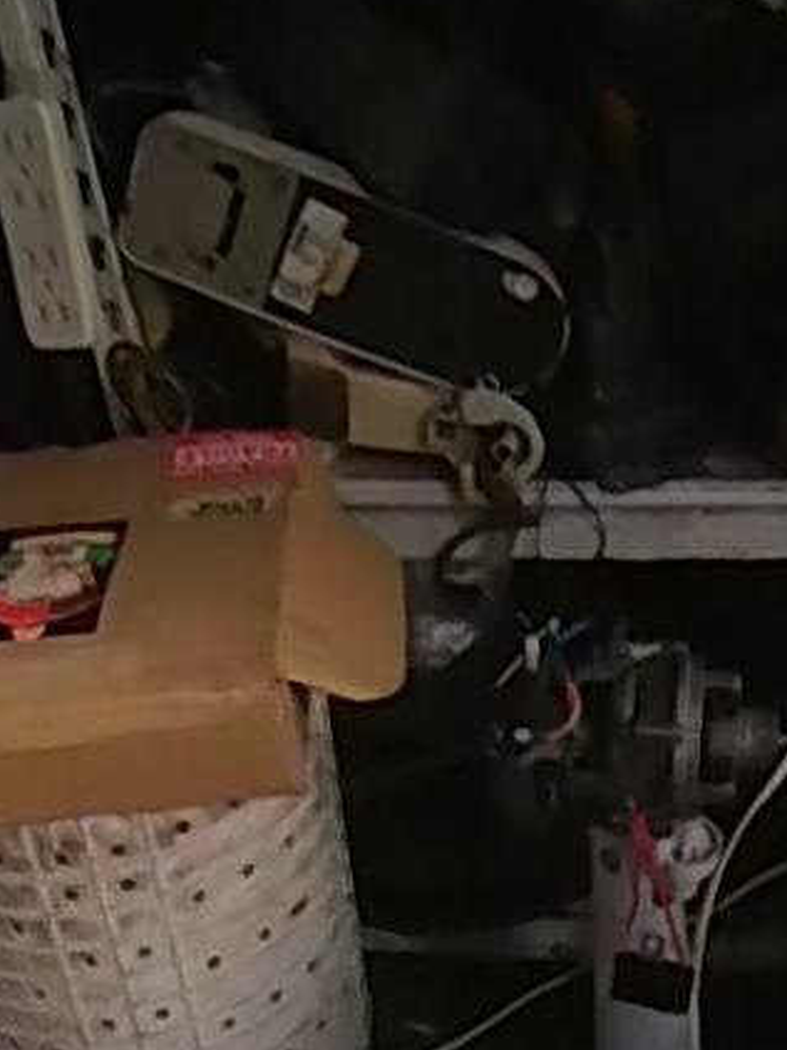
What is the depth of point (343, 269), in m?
0.89
